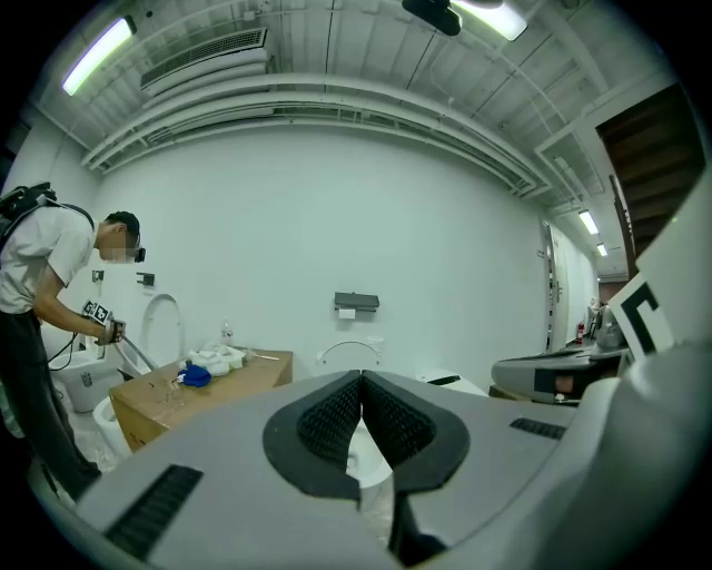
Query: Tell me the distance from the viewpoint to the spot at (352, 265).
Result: 114.4 centimeters, roughly.
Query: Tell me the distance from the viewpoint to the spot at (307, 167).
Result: 112.0 centimeters, roughly.
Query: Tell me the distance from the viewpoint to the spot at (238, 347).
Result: 97.7 centimeters, roughly.
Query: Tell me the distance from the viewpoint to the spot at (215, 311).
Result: 96.4 centimeters, roughly.
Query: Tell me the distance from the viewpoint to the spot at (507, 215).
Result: 151.9 centimeters, roughly.
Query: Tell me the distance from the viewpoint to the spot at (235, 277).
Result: 100.1 centimeters, roughly.
